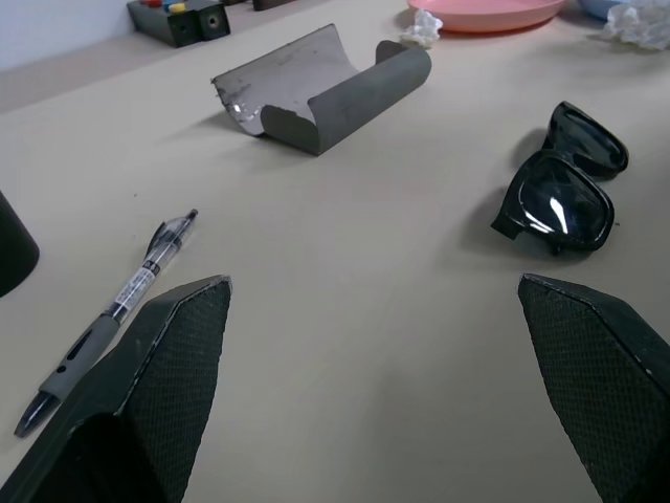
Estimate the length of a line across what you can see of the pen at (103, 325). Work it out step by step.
Actual size ≈ 12.6 cm
Edges: (20, 437), (186, 215)
Size in the image = √((186 − 20)² + (437 − 215)²) = 277 px
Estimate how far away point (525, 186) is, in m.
0.198
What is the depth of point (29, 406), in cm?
15.5
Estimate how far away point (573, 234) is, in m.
0.185
